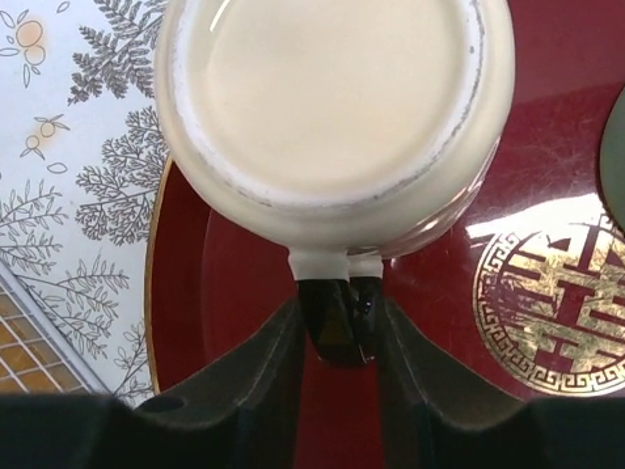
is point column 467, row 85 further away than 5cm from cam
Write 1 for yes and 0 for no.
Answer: 1
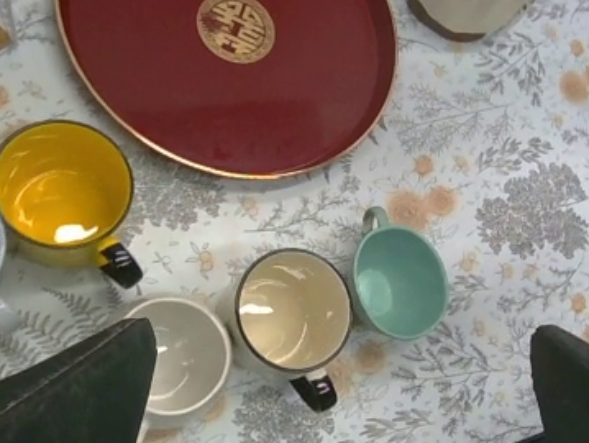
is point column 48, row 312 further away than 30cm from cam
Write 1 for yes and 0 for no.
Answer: 1
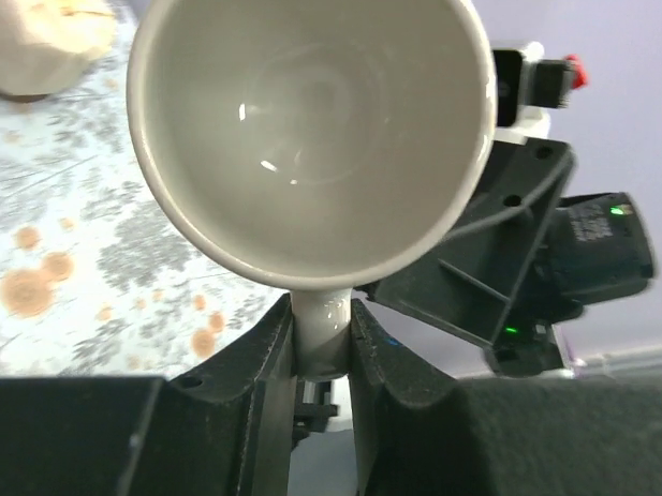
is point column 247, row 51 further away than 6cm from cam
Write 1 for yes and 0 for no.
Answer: 1
